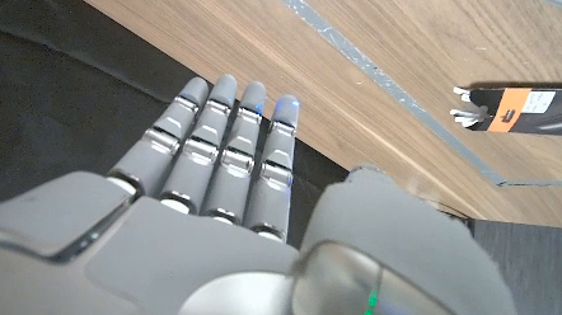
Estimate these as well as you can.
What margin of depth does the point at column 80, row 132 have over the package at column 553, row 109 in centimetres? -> about 5.4 centimetres
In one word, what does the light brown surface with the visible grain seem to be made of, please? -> Wood
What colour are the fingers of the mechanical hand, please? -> The fingers are grey.
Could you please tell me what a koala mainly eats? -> A koala mainly eats eucalyptus leaves.
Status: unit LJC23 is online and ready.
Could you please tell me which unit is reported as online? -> Unit LJC23
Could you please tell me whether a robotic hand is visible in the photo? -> Yes, it is.
